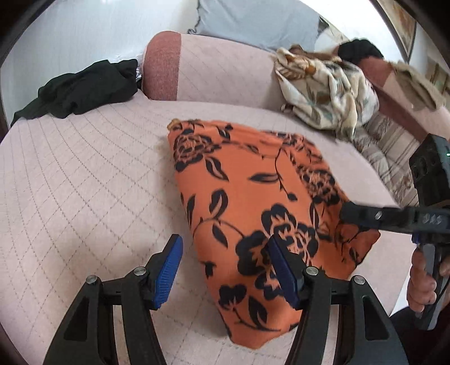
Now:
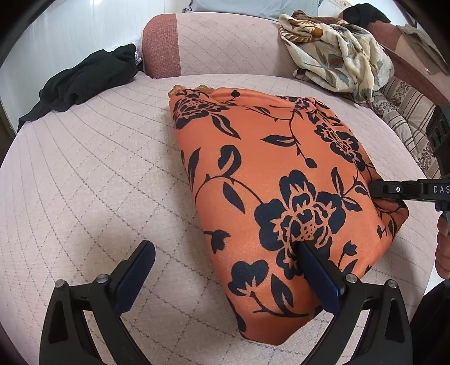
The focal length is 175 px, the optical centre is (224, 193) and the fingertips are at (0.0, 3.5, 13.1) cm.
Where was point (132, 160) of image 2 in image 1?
[133, 190]
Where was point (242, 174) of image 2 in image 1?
[228, 214]
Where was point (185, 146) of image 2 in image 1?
[184, 189]
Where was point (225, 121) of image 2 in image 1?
[217, 164]
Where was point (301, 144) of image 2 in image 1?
[284, 180]
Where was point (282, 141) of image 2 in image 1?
[267, 178]
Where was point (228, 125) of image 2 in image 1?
[219, 168]
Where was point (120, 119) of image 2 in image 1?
[119, 142]
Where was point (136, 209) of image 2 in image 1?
[140, 238]
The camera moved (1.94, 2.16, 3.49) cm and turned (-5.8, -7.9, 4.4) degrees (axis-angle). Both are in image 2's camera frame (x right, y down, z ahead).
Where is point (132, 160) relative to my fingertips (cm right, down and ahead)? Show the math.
In image 1: (133, 190)
Lens distortion: significant, but it mostly cancels in the depth
Without the rotation = (133, 190) rotated by (5.8, 7.9, -4.4) degrees = (161, 179)
Parallax in x = 161 - 132 = 29 px
Pixels from centre = 161 - 224 = -63 px
Depth = (focal length · move right - pixels from centre · move ahead) / parallax = (175 · 1.94 - (-63) · 3.49) / 29 = (339.5 - (-219.87)) / 29 = 559.37 / 29 = 19.3 cm
Right of the camera ≈ -11.5 cm
Down from the camera ≈ -4.1 cm
Offset = (right, down, depth) - fingertips = (-11.5, -4.1, 19.3) - (0.0, 3.5, 13.1) = (-11.5, -7.6, 6.2) cm
Would closing now pinch that exact spot? no
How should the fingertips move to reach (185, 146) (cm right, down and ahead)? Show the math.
In image 1: (184, 189)
Lens distortion: too large to triangulate
Depth ≈ 13.7 cm
Right of the camera ≈ -3.2 cm
Down from the camera ≈ -3.9 cm
Offset = (right, down, depth) - fingertips = (-3.2, -3.9, 13.7) - (0.0, 3.5, 13.1) = (-3.2, -7.4, 0.6) cm
Would closing now pinch that exact spot? no
